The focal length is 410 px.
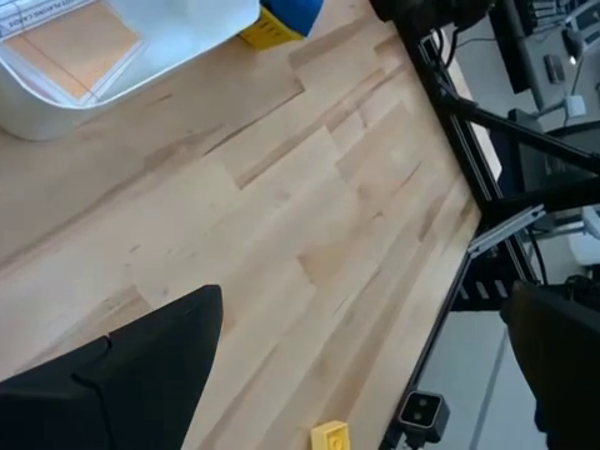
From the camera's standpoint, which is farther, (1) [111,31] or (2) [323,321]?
(2) [323,321]

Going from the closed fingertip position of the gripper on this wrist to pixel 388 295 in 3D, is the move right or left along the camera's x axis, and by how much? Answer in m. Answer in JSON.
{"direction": "right", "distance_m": 0.094}

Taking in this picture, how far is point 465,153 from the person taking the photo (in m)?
0.70

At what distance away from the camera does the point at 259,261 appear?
0.38m

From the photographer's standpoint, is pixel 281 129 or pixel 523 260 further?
pixel 523 260

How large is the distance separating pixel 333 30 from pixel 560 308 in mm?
517

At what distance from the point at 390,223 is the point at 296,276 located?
0.18 metres

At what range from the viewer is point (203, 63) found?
37.7 cm

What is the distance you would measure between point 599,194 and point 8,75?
73.4 centimetres

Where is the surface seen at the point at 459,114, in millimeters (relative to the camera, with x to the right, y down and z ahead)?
(268, -186, 662)

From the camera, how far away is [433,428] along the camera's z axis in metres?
0.43

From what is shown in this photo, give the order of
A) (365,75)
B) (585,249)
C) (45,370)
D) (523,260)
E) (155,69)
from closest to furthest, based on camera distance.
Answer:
(45,370) → (155,69) → (365,75) → (523,260) → (585,249)

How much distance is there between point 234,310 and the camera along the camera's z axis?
35.3 centimetres

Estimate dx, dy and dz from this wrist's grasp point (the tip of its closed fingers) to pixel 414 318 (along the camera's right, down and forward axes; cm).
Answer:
(13.6, 10.5, 42.4)

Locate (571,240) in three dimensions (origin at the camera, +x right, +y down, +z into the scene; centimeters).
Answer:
(265.7, 15.2, 375.8)

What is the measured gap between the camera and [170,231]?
327 millimetres

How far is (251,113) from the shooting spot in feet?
1.33

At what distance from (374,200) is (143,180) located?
0.966ft

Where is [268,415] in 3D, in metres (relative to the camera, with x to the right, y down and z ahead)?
(-0.028, 0.168, 0.356)

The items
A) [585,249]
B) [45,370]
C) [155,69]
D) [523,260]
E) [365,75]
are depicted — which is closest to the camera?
[45,370]

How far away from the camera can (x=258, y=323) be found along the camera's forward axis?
36.6cm

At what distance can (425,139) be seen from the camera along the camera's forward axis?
25.23 inches

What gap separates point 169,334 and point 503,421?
2897mm

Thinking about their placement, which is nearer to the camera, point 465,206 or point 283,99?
point 283,99

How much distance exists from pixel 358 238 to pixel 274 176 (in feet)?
0.45

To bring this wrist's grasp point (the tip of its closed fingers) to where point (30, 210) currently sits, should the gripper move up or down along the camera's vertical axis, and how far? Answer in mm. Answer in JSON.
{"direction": "up", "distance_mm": 29}

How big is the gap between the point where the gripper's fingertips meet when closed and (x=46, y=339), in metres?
0.24
